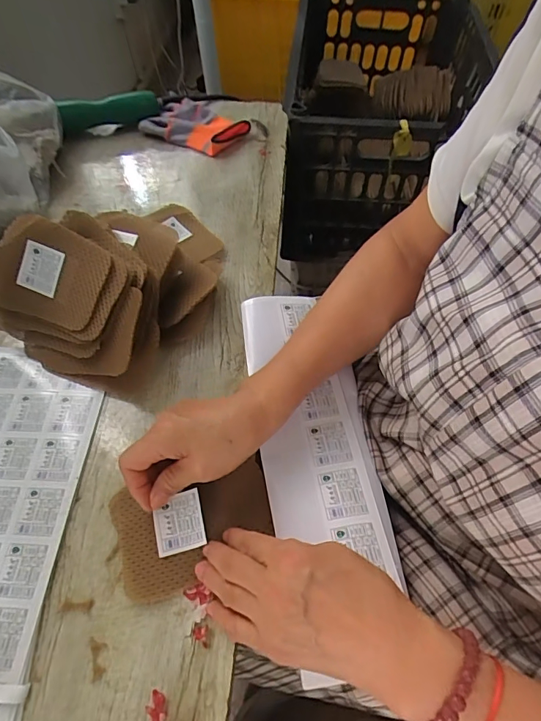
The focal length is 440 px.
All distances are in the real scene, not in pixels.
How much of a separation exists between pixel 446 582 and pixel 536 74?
0.335 meters

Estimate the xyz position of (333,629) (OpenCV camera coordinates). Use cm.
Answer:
(3.7, 15.7, 25.4)

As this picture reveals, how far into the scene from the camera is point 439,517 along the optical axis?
0.324 m

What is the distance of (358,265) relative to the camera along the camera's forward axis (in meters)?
0.386

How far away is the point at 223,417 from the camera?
1.102 ft

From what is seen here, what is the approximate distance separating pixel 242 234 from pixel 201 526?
35.1 cm

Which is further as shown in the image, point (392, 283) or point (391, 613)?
point (392, 283)

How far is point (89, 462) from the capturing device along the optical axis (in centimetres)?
39.5

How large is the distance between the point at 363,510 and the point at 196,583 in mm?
142

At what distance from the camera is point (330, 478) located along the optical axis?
1.181 feet

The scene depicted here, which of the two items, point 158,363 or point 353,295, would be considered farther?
point 158,363

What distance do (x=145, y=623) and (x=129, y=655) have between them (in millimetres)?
22

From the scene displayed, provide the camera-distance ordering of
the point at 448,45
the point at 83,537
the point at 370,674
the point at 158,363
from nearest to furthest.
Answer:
the point at 370,674 < the point at 83,537 < the point at 158,363 < the point at 448,45

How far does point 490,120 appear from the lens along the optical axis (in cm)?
26.8

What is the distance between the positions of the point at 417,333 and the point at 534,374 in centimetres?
9.6

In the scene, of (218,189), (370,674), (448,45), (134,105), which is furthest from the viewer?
(448,45)

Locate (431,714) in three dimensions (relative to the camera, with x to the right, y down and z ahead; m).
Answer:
(0.086, 0.189, 0.233)

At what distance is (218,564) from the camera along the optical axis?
12.05 inches

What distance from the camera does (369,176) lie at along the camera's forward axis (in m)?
0.682

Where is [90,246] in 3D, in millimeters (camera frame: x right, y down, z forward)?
(-174, -110, 421)

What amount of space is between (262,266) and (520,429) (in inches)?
14.40

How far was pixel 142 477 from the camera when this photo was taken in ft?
1.127

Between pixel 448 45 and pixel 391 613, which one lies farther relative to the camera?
pixel 448 45
